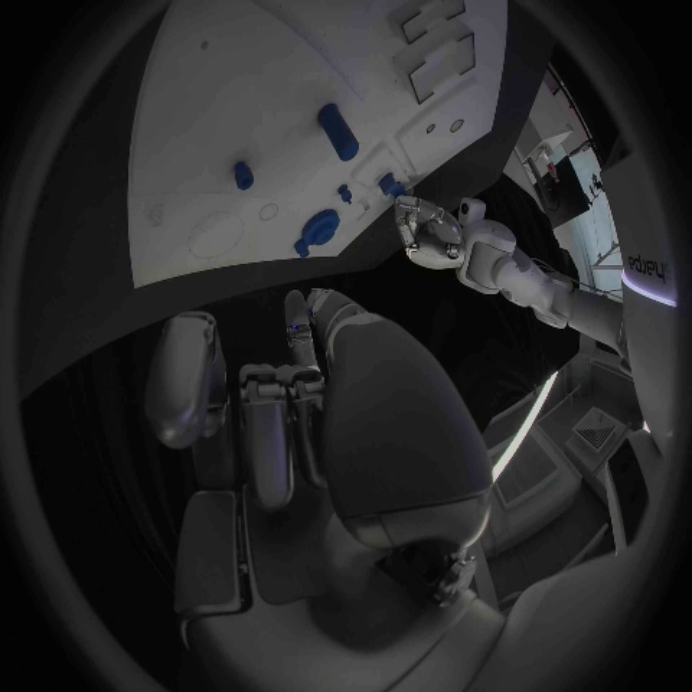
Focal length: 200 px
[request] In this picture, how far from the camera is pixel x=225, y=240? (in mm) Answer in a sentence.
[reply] The z-distance from the camera to pixel x=225, y=240 is 183 mm.
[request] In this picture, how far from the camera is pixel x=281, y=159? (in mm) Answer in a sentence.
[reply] The z-distance from the camera to pixel x=281, y=159 is 124 mm.
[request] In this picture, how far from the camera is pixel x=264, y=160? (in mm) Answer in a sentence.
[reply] The z-distance from the camera to pixel x=264, y=160 is 116 mm.
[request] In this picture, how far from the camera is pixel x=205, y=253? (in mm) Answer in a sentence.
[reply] The z-distance from the camera to pixel x=205, y=253 is 177 mm.
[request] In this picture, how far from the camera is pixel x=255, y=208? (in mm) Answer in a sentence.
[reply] The z-distance from the camera to pixel x=255, y=208 is 171 mm.
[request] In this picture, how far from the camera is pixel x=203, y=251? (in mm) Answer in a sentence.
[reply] The z-distance from the camera to pixel x=203, y=251 is 174 mm.
